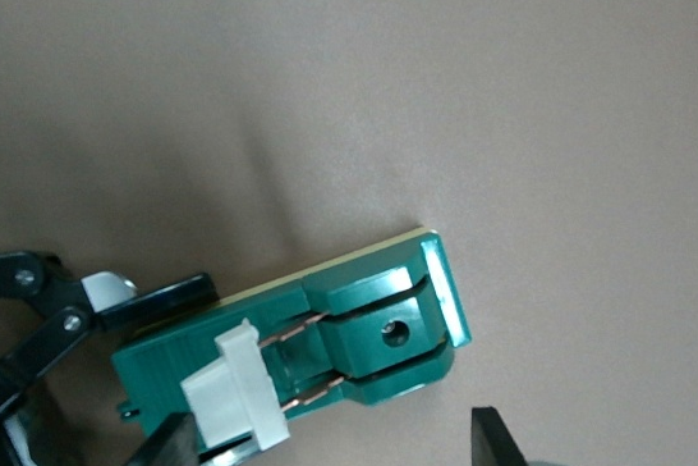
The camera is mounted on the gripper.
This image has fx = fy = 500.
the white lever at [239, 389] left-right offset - 28 millimeters to the left
